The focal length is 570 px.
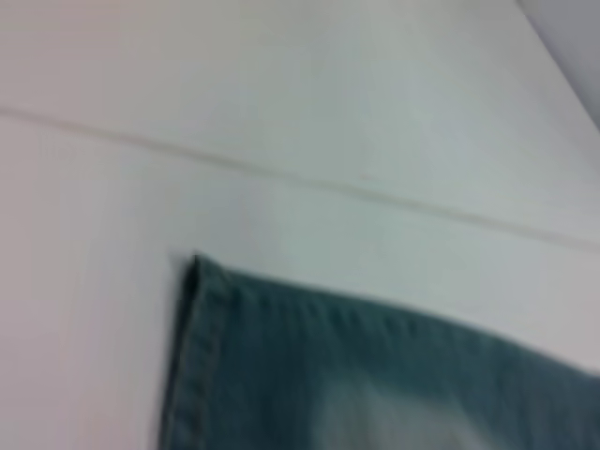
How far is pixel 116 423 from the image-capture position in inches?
9.95

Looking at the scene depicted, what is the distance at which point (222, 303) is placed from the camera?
0.31 meters

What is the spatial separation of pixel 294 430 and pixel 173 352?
0.248 feet

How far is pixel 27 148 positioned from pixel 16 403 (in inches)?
5.36

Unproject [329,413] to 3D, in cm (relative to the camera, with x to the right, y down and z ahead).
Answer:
(2.0, 10.3, 31.8)

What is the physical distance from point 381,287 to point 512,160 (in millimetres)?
336

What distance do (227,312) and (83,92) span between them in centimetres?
16.1

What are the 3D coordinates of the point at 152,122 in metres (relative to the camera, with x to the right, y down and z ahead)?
(-0.090, -0.068, 0.366)

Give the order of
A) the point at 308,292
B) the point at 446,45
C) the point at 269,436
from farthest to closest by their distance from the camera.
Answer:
1. the point at 446,45
2. the point at 308,292
3. the point at 269,436

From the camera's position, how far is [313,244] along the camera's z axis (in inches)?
15.33

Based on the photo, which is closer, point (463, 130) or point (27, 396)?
point (27, 396)

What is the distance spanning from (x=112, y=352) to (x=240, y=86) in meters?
0.24

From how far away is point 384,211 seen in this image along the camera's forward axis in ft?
1.50

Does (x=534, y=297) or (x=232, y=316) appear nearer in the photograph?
(x=232, y=316)

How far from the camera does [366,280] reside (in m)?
0.40

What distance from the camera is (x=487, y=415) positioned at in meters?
0.39

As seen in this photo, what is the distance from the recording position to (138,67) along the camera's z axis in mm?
388

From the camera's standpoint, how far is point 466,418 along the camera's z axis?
1.235 feet

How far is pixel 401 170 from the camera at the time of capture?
50.8 cm

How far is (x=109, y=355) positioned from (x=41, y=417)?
40 millimetres

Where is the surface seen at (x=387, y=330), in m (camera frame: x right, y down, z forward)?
(0.062, 0.068, 0.378)

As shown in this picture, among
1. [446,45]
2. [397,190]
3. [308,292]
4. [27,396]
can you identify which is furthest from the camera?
[446,45]

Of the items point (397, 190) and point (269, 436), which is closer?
point (269, 436)
